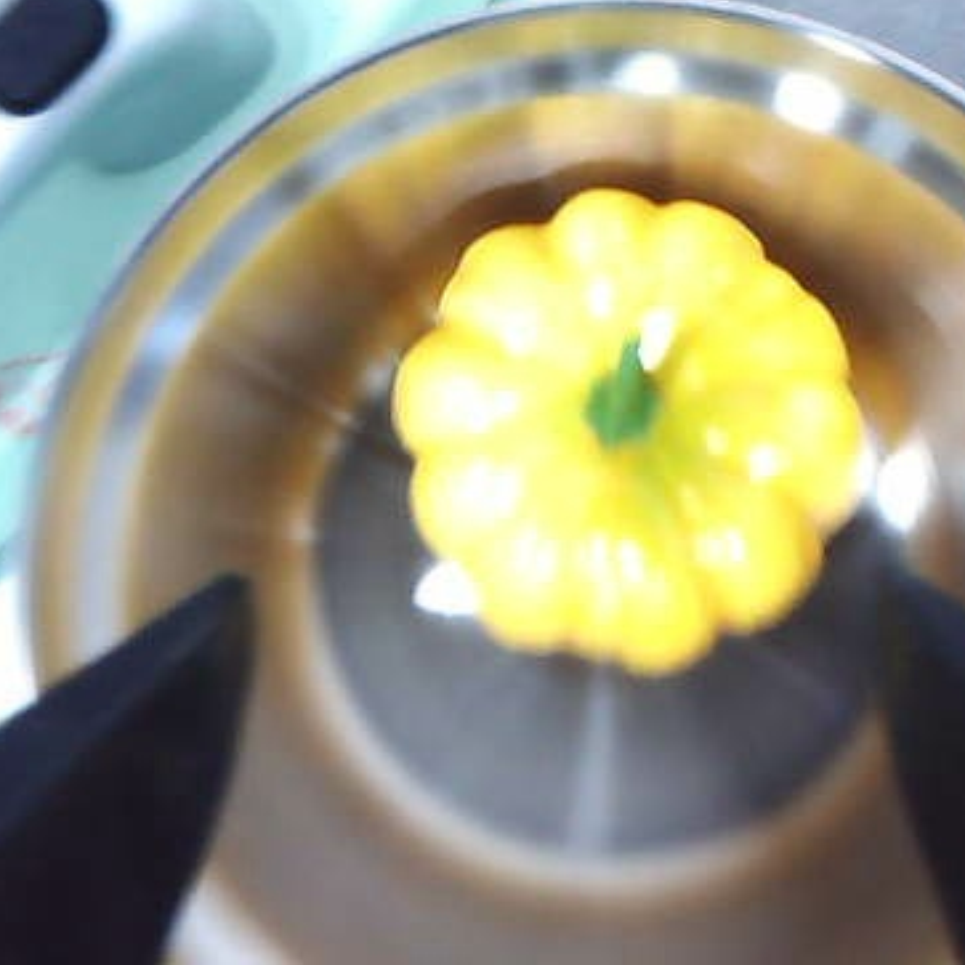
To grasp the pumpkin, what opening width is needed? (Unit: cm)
7.4 centimeters
